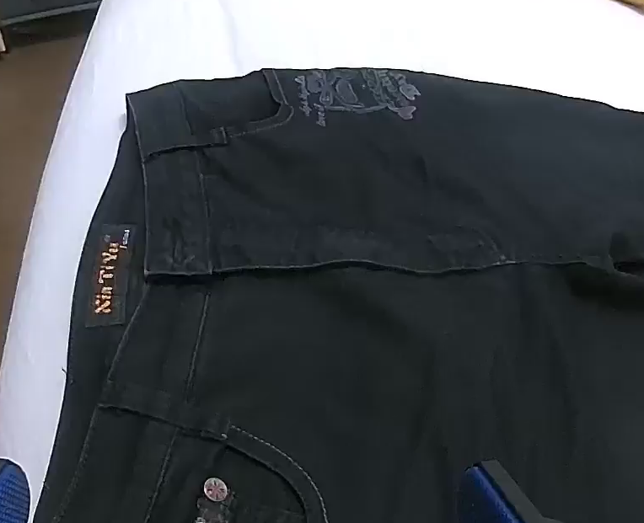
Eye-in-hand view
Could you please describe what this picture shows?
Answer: A pair of black trousers is laid out on a white surface, with the blue tips of a gripper visible at the bottom of the view.
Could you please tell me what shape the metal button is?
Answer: The metal button is round.
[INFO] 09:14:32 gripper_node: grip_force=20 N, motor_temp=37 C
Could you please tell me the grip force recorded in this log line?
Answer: The recorded grip force is 20 N.
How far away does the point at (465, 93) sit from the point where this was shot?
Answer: 0.434 m.
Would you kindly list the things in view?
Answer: Black trousers, white surface, blue gripper tips, brown floor
